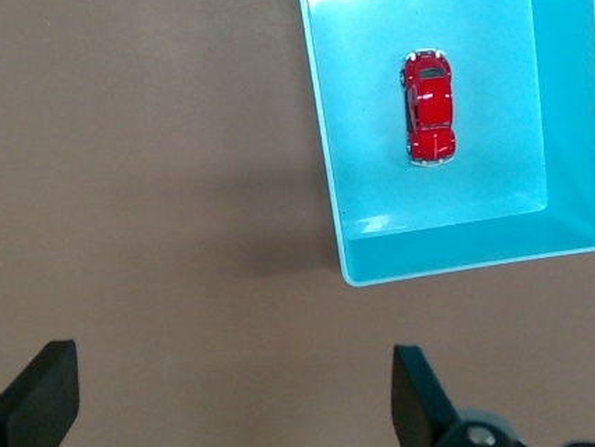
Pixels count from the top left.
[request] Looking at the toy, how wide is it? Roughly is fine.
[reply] 0.04 metres
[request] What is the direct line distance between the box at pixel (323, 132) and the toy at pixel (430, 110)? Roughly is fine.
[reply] 0.12 metres
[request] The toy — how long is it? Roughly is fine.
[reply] 0.11 metres
